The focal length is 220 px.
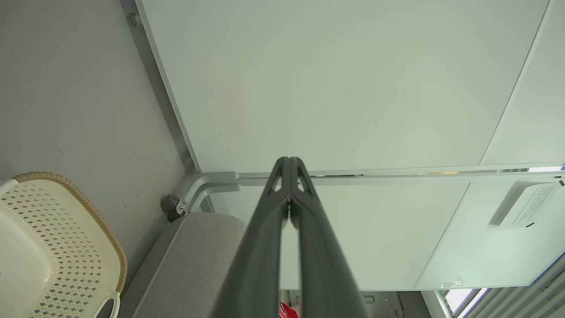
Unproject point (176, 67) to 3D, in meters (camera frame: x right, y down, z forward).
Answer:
(-0.340, -0.271, 0.687)

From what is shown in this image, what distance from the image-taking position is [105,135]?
1.833ft

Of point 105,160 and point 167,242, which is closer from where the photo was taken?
point 105,160

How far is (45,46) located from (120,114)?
0.22m

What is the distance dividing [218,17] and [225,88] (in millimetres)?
204

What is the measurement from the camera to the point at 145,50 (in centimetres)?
71.0

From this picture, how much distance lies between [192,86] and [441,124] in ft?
2.84

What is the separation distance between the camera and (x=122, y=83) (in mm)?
618

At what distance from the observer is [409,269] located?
4.211 ft

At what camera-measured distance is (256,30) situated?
61.7cm

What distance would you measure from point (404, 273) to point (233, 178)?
1208 millimetres

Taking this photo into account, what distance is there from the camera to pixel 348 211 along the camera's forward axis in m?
1.02

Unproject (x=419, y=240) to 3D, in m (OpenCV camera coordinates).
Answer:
(0.711, 0.460, 1.120)

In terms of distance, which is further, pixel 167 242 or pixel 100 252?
pixel 167 242

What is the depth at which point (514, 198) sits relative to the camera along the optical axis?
93.2 centimetres

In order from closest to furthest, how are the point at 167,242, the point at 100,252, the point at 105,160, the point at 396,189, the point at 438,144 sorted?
the point at 100,252 < the point at 105,160 < the point at 167,242 < the point at 438,144 < the point at 396,189

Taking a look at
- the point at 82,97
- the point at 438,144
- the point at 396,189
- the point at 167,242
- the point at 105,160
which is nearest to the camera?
the point at 82,97

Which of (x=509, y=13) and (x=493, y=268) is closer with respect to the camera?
(x=509, y=13)

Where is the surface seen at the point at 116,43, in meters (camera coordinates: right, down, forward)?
(-0.475, -0.310, 0.599)

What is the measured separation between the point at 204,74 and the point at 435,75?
72.3cm

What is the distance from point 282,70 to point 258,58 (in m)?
0.08

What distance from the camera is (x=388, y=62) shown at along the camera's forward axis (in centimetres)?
64.6

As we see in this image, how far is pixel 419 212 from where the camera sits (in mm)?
1003
